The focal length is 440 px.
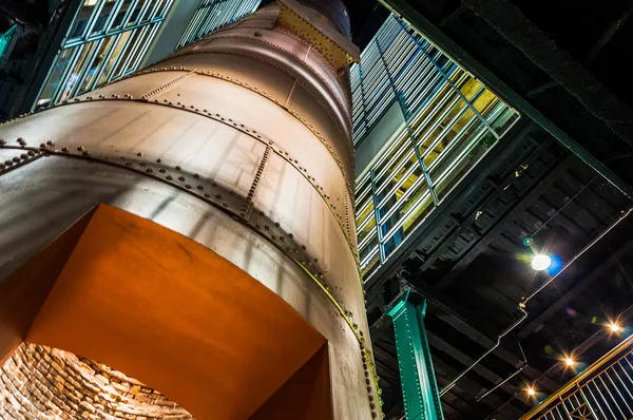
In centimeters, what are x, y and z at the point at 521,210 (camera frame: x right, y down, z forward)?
(404, 1, 864)

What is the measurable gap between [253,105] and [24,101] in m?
6.53

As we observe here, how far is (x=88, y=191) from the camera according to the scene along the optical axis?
7.40ft

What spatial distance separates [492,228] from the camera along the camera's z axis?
8867 mm

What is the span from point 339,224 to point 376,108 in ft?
51.0

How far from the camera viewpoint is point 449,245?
29.7 feet

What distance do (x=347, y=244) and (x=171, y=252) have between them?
6.99ft

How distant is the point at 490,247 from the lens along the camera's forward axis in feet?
31.0

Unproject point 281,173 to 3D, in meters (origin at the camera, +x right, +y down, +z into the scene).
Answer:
(-0.28, -0.29, 3.52)

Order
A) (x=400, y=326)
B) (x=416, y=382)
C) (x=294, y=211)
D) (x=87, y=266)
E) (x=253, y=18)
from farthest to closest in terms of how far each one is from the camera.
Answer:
(x=253, y=18)
(x=400, y=326)
(x=416, y=382)
(x=294, y=211)
(x=87, y=266)

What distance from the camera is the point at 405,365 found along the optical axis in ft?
25.5

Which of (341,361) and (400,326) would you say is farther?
(400,326)

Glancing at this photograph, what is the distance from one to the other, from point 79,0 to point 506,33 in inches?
308

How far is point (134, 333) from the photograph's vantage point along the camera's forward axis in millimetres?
2408

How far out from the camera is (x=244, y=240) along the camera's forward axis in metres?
2.54

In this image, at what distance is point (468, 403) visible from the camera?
450 inches

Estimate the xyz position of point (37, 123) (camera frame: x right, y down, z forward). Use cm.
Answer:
(-185, -57, 291)

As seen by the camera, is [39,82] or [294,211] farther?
[39,82]

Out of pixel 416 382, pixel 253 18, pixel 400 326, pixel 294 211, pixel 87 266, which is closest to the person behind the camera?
pixel 87 266

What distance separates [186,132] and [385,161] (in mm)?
11886

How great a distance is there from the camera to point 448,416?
11.7 metres

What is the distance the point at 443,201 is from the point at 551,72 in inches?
194

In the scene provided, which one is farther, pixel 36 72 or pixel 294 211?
pixel 36 72
